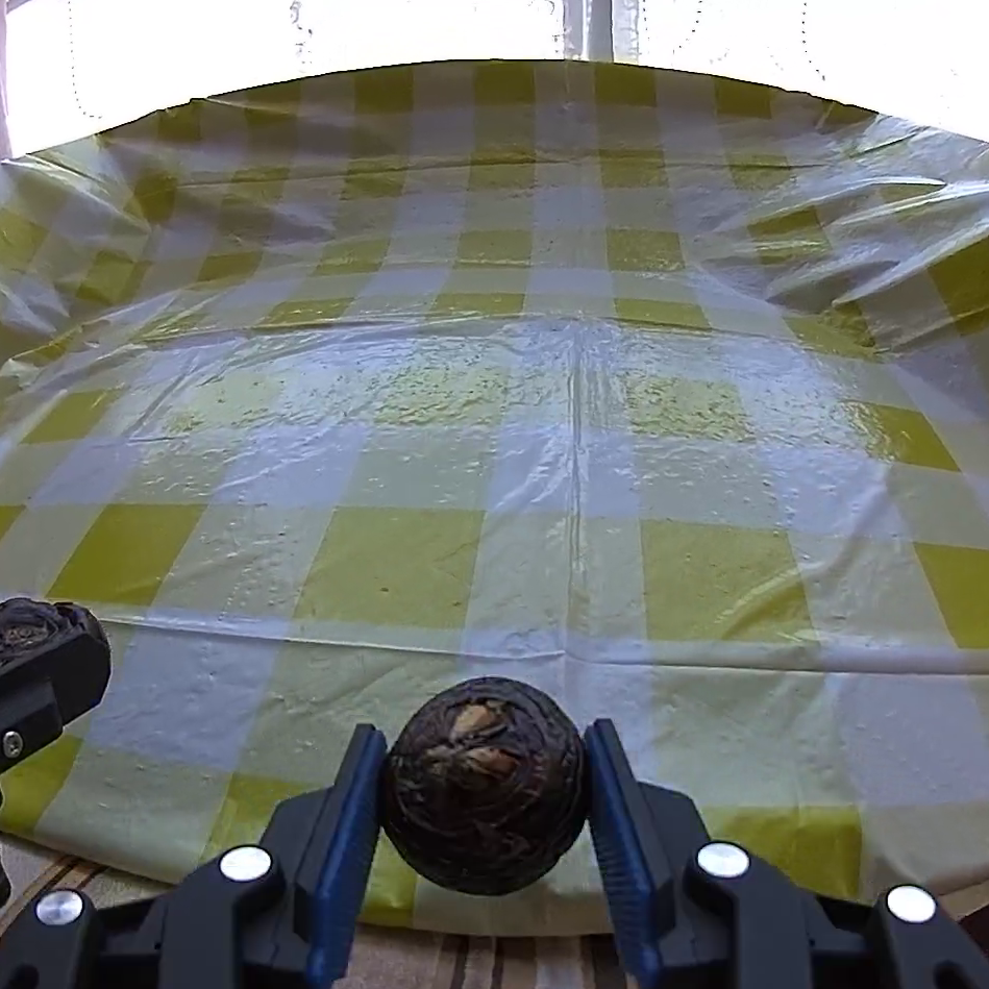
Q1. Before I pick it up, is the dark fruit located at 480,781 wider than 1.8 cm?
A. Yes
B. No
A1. A. Yes

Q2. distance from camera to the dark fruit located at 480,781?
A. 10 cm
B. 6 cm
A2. A. 10 cm

